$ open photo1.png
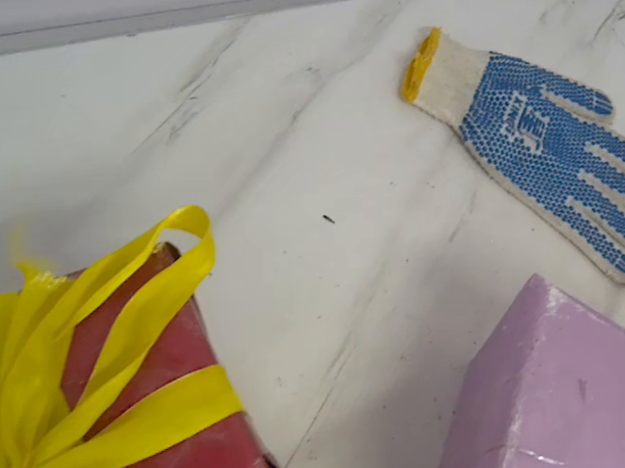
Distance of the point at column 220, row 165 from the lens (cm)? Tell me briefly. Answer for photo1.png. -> Maybe 37.1 centimetres.
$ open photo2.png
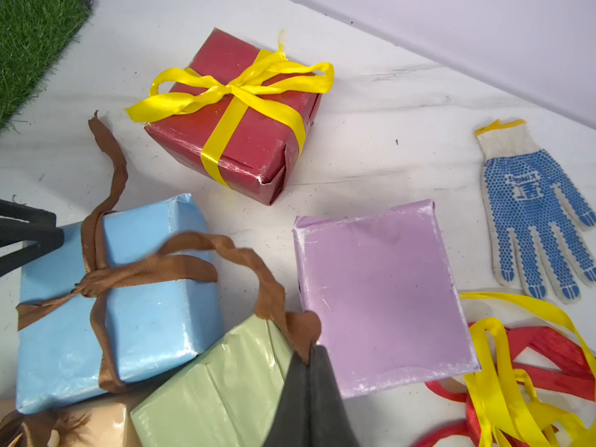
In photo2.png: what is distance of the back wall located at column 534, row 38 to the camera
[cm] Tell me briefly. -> Maybe 31.7 centimetres.
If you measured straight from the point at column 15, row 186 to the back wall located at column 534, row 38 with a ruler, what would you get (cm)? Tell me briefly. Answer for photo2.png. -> Best guess: 68.7 centimetres.
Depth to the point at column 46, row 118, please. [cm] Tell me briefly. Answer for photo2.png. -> Maybe 34.0 centimetres.
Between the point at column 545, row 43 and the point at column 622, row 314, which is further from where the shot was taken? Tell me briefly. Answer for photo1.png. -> The point at column 545, row 43 sits farther back.
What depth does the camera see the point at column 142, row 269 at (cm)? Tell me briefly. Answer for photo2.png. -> It's about 21.0 centimetres away.
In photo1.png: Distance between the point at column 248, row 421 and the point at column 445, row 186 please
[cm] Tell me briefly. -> approx 22.7 centimetres
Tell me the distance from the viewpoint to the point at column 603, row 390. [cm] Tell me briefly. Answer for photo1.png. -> Looks like 25.9 centimetres.
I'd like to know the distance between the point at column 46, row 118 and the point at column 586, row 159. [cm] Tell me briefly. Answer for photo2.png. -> Just about 73.2 centimetres.
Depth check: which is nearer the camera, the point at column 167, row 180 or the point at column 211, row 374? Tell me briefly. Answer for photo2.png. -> It looks like the point at column 211, row 374 is nearer.
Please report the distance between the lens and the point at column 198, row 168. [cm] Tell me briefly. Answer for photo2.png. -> I'd estimate 28.2 centimetres.
